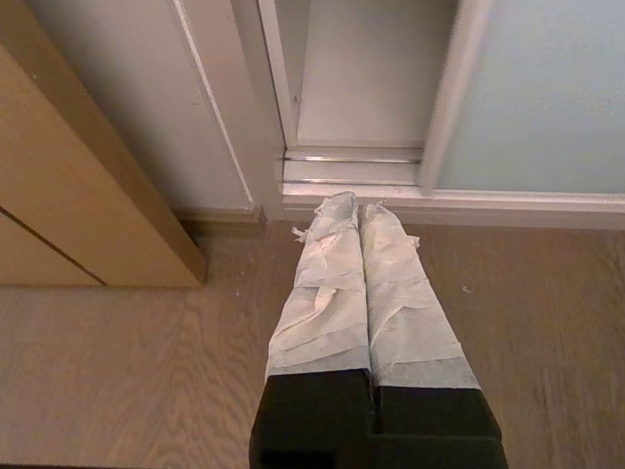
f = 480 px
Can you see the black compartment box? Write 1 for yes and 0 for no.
0
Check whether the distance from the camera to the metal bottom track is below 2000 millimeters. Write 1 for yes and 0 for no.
1
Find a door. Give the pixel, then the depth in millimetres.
x=609, y=71, 493 millimeters
